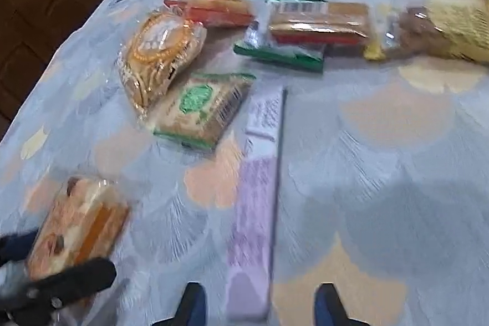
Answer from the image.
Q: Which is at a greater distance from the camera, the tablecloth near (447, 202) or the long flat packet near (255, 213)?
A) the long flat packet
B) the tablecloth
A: A) the long flat packet
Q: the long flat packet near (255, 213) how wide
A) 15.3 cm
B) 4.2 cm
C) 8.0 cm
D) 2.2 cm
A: D) 2.2 cm
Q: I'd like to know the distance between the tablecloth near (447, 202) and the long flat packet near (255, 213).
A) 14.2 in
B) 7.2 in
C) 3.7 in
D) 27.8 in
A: C) 3.7 in
